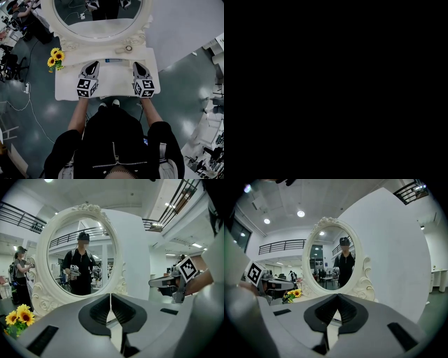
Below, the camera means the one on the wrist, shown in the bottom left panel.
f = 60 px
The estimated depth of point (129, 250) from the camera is 722 millimeters.
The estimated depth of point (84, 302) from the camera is 69 millimeters.
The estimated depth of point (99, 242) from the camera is 2872 millimeters.
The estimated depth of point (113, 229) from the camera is 394 millimeters.
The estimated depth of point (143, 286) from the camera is 712 millimeters.
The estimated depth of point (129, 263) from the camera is 723 millimeters.
